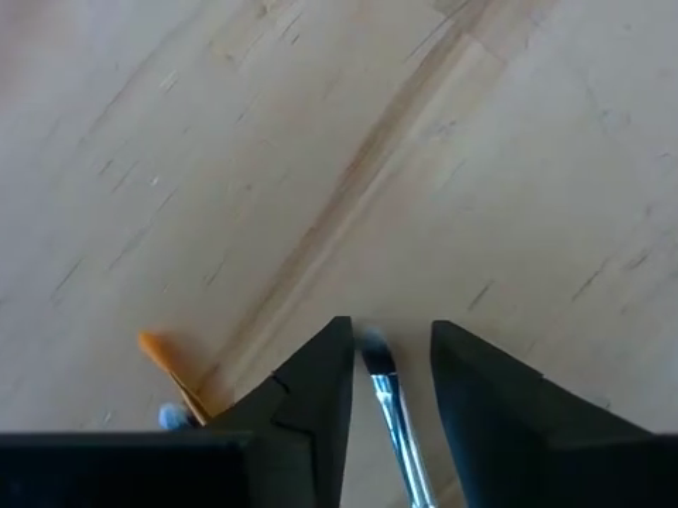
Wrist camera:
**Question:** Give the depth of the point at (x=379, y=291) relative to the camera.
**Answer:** 10.6 cm.

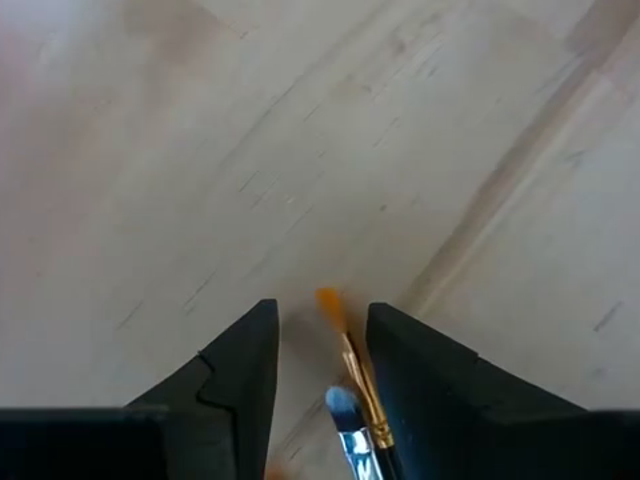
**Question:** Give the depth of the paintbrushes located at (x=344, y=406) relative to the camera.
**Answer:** 10.8 cm.

